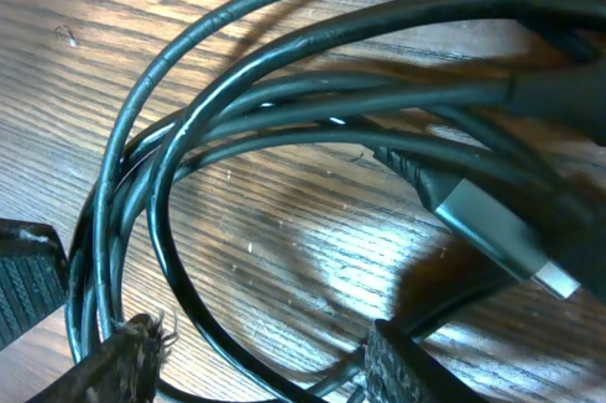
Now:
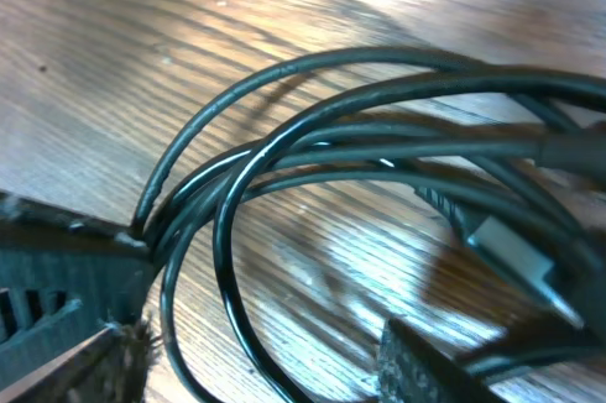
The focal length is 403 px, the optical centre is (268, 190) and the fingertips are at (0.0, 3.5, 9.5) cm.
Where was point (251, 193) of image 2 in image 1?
[185, 169]
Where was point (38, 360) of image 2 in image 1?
out of view
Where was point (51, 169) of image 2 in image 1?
out of view
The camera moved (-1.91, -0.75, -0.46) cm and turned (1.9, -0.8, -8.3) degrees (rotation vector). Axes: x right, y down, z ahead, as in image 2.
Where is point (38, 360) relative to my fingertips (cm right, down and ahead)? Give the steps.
Same point in image 1: out of view, so can't triangulate
Estimated depth ~ 8.2 cm
Right of the camera = (x - centre x) * depth / focal length = (38 - 268) * 8.2 / 403 = -4.7 cm
Down from the camera = (y - centre y) * depth / focal length = (360 - 190) * 8.2 / 403 = 3.5 cm
From the fingertips = (right, down, depth) - fingertips = (-4.7, 3.5, 8.2) - (0.0, 3.5, 9.5) = (-4.7, 0.0, -1.3) cm
Would closing now pinch that exact spot? maybe
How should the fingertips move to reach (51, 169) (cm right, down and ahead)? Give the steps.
Same point in image 1: out of view, so can't triangulate
Estimated depth ~ 19.2 cm
Right of the camera = (x - centre x) * depth / focal length = (51 - 268) * 19.2 / 403 = -10.3 cm
Down from the camera = (y - centre y) * depth / focal length = (169 - 190) * 19.2 / 403 = -1.0 cm
From the fingertips = (right, down, depth) - fingertips = (-10.3, -1.0, 19.2) - (0.0, 3.5, 9.5) = (-10.3, -4.5, 9.7) cm
Would closing now pinch that exact spot? no
